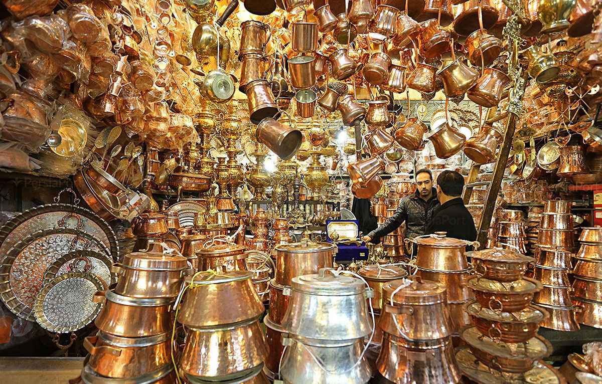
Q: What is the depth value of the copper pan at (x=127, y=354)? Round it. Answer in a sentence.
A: The camera is 1.4 meters from the copper pan at (x=127, y=354).
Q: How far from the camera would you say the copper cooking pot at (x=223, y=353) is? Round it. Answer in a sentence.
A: Its depth is about 1.4 meters.
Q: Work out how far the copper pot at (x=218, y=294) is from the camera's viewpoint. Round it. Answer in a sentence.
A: I'd estimate 1.4 meters.
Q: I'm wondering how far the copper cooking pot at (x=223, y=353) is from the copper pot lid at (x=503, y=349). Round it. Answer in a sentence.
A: I get 1.1 meters.
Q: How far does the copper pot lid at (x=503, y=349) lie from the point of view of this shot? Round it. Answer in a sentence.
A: I'd estimate 1.5 meters.
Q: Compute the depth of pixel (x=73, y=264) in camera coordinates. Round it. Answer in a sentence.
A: It's 2.2 meters away.
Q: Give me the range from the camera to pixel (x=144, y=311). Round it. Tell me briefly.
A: Around 1.5 meters.
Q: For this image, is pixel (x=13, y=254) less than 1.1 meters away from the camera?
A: no
